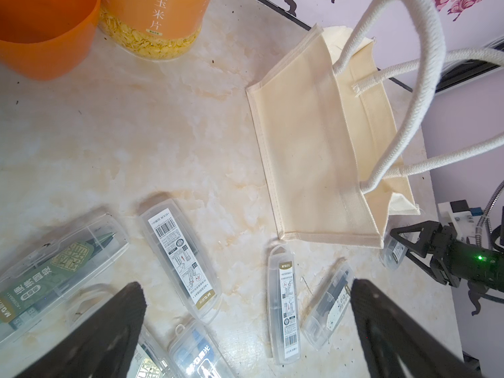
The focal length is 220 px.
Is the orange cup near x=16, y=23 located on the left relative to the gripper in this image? yes
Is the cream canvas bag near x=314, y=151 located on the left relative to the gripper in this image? no
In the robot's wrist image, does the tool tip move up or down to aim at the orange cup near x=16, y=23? up
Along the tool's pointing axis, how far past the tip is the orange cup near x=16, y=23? about 208 millimetres
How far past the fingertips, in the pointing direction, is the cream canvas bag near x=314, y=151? about 188 millimetres
